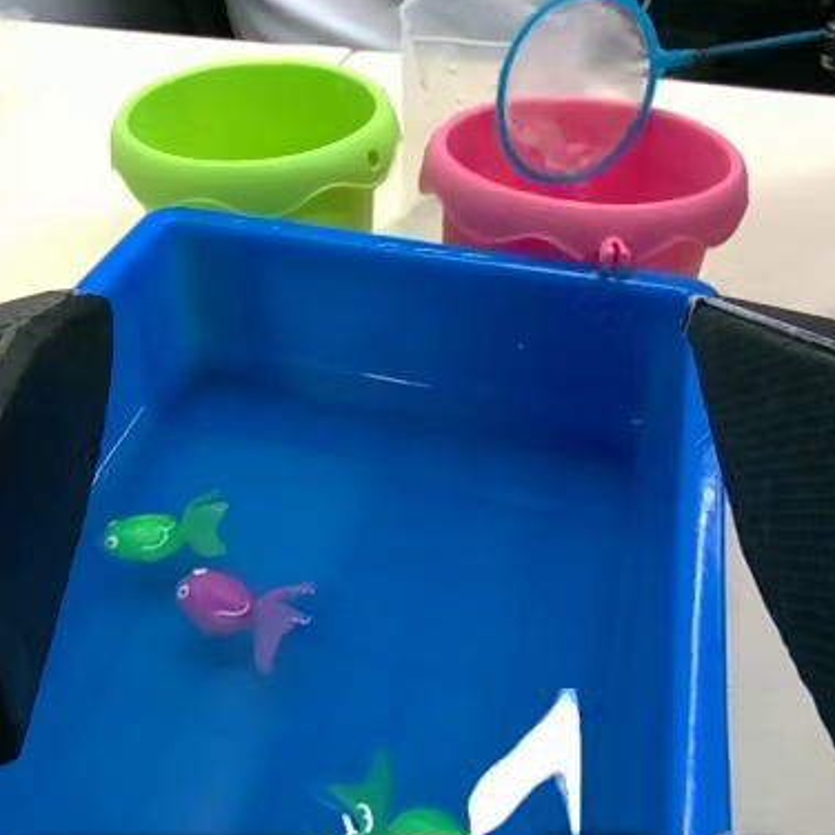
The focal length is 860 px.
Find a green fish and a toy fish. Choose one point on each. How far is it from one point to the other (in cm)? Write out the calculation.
Green fish: pixel (147, 536), depth ≈ 25.5 cm
Toy fish: pixel (223, 607), depth ≈ 23.4 cm
Offset in the image plane ≈ 3.0 cm
Depth offset = 25.5 − 23.4 = 2.1 cm
Straight-line distance = √(offset in the image plane² + depth offset²) = √(3.0² + 2.1²) = 3.7 cm
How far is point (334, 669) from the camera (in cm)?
22.4
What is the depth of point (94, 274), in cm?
27.2
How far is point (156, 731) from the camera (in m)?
0.212
